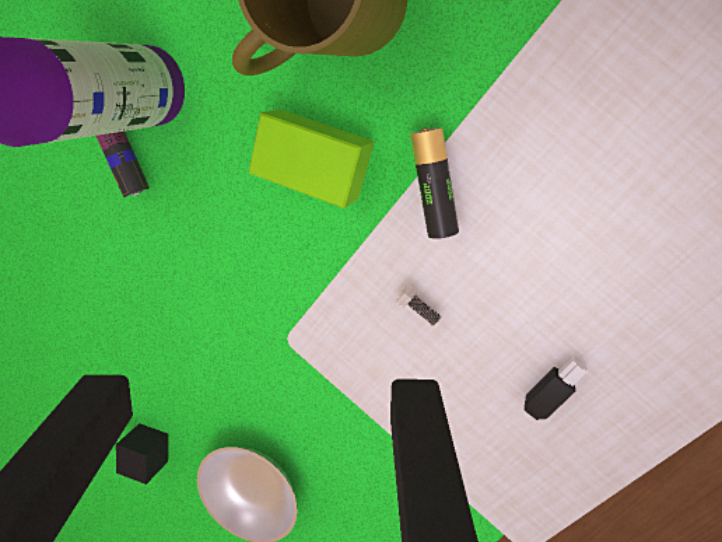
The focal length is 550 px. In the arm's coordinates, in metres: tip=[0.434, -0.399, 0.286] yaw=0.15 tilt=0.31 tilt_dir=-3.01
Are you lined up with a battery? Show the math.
Battery: at (434, 182)
Going straight down, the gripper lands at: (438, 188)
Error right in the picture ≈ -0.002 m
Error up in the picture ≈ 0.004 m
Picture right, in the arm's axes = (cos(yaw), sin(yaw)) = (cos(0.15), sin(0.15)) = (0.989, 0.149)
Picture up, in the arm's axes = (-sin(yaw), cos(yaw)) = (-0.149, 0.989)
Move = error right · picture right + error up · picture up = -0.002 · (0.989, 0.149) + 0.004 · (-0.149, 0.989) = (-0.003, 0.004) m
Goal = tip + move = (0.434, -0.399) + (-0.003, 0.004) = (0.431, -0.395) m
Distance to move = √((-0.003)² + 0.004²) = 0.005 m
Lined up (within 0.02 m)? 0.005 < 0.02, so yes
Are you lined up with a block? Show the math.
Block: at (309, 157)
Going straight down, the gripper lands at: (438, 188)
Error right in the picture ≈ -0.083 m
Error up in the picture ≈ 0.017 m
Picture right, in the arm's axes = (cos(yaw), sin(yaw)) = (cos(0.15), sin(0.15)) = (0.989, 0.149)
Picture up, in the arm's axes = (-sin(yaw), cos(yaw)) = (-0.149, 0.989)
Move = error right · picture right + error up · picture up = -0.083 · (0.989, 0.149) + 0.017 · (-0.149, 0.989) = (-0.085, 0.004) m
Goal = tip + move = (0.434, -0.399) + (-0.085, 0.004) = (0.349, -0.395) m
Distance to move = √((-0.085)² + 0.004²) = 0.085 m
Lined up (within 0.02 m)? 0.085 ≥ 0.02, so no
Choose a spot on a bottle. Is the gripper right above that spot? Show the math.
Bottle: at (35, 90)
Going straight down, the gripper lands at: (438, 188)
Error right in the picture ≈ -0.200 m
Error up in the picture ≈ 0.059 m
Picture right, in the arm's axes = (cos(yaw), sin(yaw)) = (cos(0.15), sin(0.15)) = (0.989, 0.149)
Picture up, in the arm's axes = (-sin(yaw), cos(yaw)) = (-0.149, 0.989)
Move = error right · picture right + error up · picture up = -0.200 · (0.989, 0.149) + 0.059 · (-0.149, 0.989) = (-0.207, 0.029) m
Goal = tip + move = (0.434, -0.399) + (-0.207, 0.029) = (0.227, -0.370) m
Distance to move = √((-0.207)² + 0.029²) = 0.209 m
Lined up (within 0.02 m)? 0.209 ≥ 0.02, so no
